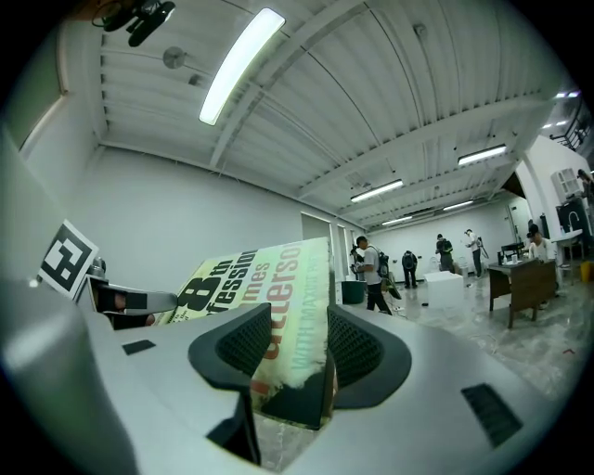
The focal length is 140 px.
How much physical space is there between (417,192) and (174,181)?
5.712 m

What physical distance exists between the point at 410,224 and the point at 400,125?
475.7 cm

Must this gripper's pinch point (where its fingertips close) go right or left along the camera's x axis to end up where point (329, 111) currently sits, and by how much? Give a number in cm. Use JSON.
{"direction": "right", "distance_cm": 43.1}

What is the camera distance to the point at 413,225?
477.9 cm

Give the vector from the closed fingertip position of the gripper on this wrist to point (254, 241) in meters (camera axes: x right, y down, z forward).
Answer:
(-0.725, 0.031, 2.366)

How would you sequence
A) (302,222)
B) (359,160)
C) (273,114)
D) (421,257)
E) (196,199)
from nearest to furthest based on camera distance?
(273,114), (196,199), (359,160), (302,222), (421,257)

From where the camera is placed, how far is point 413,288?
13.152 ft

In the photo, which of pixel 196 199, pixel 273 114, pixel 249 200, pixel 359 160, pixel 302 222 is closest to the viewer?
pixel 273 114

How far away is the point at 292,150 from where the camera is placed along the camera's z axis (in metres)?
2.068

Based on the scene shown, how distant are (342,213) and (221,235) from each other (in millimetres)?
3698

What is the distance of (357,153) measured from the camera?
2.106 meters

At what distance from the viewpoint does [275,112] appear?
1.381 metres

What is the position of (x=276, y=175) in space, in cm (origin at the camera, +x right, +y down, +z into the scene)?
(-38.8, -124.6, 269.6)

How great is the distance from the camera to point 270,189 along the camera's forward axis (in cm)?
276.9

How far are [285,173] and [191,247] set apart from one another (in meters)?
2.121

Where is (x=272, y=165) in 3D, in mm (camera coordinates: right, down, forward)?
(-418, -1310, 2383)

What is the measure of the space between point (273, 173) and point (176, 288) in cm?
253.7

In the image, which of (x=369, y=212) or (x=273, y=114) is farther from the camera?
(x=369, y=212)

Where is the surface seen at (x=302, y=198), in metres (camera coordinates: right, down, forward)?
(0.167, -0.930, 3.346)

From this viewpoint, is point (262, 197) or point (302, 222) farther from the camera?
point (302, 222)

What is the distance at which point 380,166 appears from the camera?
2.403m

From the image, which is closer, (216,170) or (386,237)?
(216,170)

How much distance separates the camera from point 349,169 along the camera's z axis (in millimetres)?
2279

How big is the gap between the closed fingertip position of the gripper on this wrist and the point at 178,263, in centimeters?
216.7

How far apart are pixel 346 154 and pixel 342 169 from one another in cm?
29.3

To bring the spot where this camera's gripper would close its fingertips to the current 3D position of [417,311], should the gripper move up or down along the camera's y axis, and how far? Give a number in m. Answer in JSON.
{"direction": "down", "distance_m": 1.461}

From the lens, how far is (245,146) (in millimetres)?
1872
